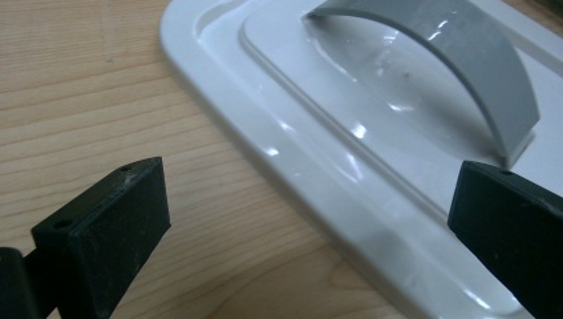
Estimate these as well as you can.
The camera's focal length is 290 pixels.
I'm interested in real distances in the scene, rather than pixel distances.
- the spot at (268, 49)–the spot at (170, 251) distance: 11 cm
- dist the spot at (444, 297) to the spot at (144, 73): 17 cm
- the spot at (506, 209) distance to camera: 7 cm
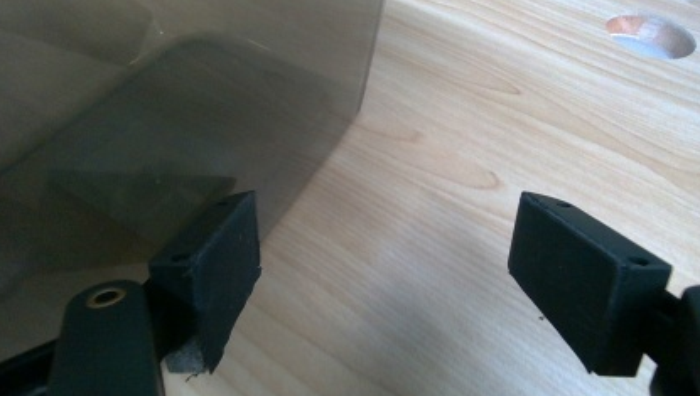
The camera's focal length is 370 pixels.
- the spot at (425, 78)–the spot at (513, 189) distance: 8 cm
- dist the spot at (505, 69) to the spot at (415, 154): 8 cm
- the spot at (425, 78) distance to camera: 20 cm
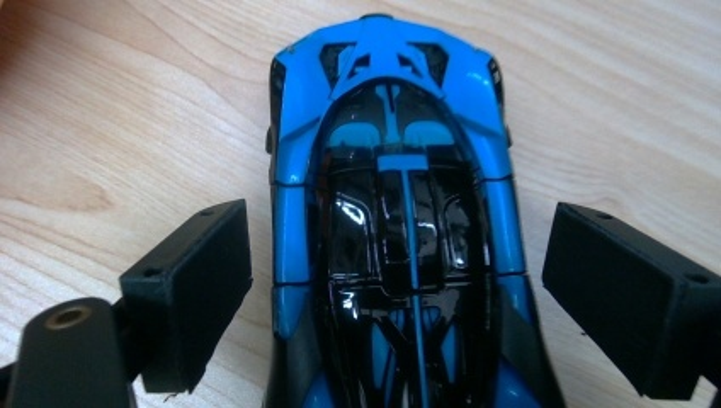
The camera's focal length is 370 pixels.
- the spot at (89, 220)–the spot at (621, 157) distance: 18 cm
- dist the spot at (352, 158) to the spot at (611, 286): 6 cm
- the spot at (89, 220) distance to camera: 11 cm
